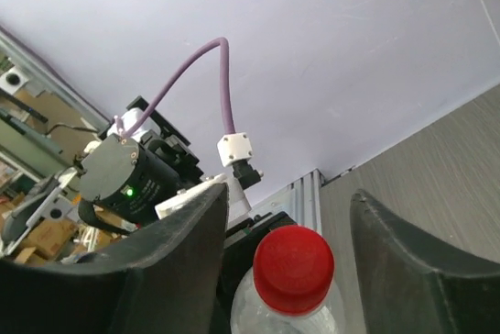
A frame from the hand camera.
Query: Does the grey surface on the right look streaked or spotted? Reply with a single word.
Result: Streaked
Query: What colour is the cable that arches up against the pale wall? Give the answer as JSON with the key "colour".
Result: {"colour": "purple"}
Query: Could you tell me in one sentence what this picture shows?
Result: Two dark gripper fingers are on either side of a bottle with a red cap, with black robotic equipment, a cable and a pale wall behind it.
